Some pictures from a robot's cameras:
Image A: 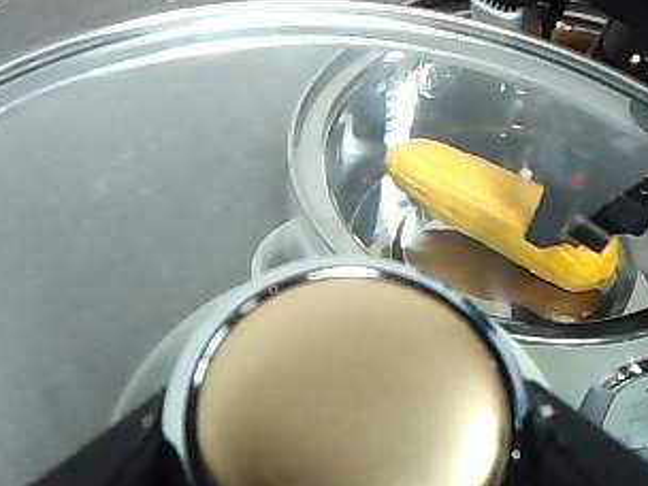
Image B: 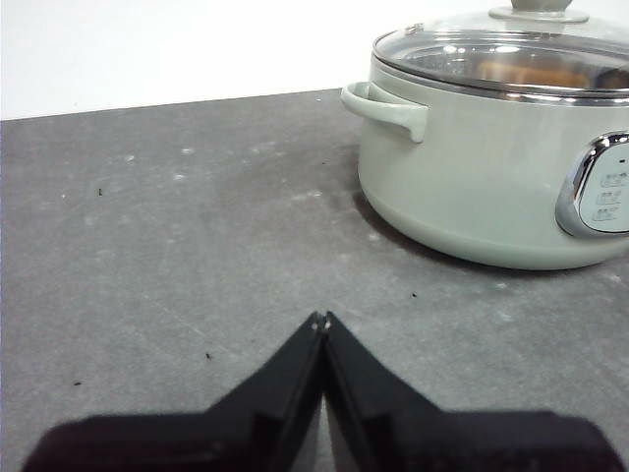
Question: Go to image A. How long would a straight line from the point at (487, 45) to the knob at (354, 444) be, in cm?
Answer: approx. 17.5 cm

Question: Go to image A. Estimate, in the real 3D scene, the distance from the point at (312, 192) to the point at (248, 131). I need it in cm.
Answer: approx. 6.4 cm

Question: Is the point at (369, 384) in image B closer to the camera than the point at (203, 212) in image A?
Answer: yep

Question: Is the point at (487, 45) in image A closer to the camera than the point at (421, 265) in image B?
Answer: yep

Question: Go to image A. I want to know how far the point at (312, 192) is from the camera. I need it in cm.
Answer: approx. 50.5 cm

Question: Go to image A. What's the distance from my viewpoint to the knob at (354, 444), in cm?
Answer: approx. 10.4 cm

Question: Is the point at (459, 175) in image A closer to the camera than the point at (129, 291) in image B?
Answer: nope

